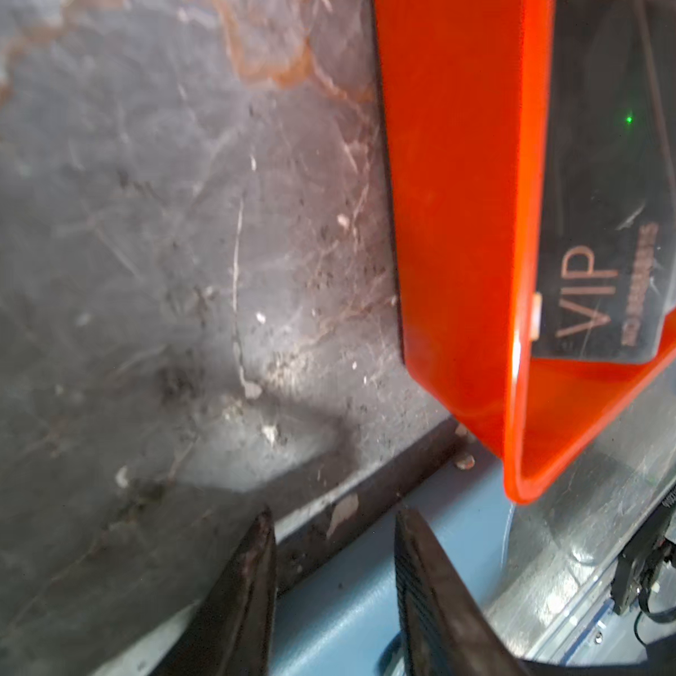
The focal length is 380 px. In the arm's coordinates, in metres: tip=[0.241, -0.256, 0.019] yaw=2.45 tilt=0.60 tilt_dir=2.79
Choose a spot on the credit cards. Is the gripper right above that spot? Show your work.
Credit cards: pixel (618, 204)
Where the gripper would land: (312, 510)
Offset right in the picture ≈ 0.045 m
Offset up in the picture ≈ 0.075 m
Picture right, in the arm's axes = (cos(yaw), sin(yaw)) = (cos(2.45), sin(2.45)) = (-0.770, 0.638)
Picture up, in the arm's axes = (-sin(yaw), cos(yaw)) = (-0.638, -0.770)
Move = offset right × picture right + offset up × picture up = 0.045 × (-0.770, 0.638) + 0.075 × (-0.638, -0.770) = (-0.082, -0.029) m
Target = tip + move = (0.241, -0.256) + (-0.082, -0.029) = (0.159, -0.285) m
Distance to move = √((-0.082)² + (-0.029)²) = 0.087 m
Lined up (within 0.02 m)? 0.087 ≥ 0.02, so no
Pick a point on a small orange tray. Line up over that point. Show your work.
Small orange tray: pixel (453, 234)
Where the gripper would land: (312, 510)
Offset right in the picture ≈ 0.016 m
Offset up in the picture ≈ 0.069 m
Picture right, in the arm's axes = (cos(yaw), sin(yaw)) = (cos(2.45), sin(2.45)) = (-0.770, 0.638)
Picture up, in the arm's axes = (-sin(yaw), cos(yaw)) = (-0.638, -0.770)
Move = offset right × picture right + offset up × picture up = 0.016 × (-0.770, 0.638) + 0.069 × (-0.638, -0.770) = (-0.056, -0.043) m
Target = tip + move = (0.241, -0.256) + (-0.056, -0.043) = (0.185, -0.299) m
Distance to move = √((-0.056)² + (-0.043)²) = 0.071 m
Already lined up (within 0.02 m)? 0.071 ≥ 0.02, so no
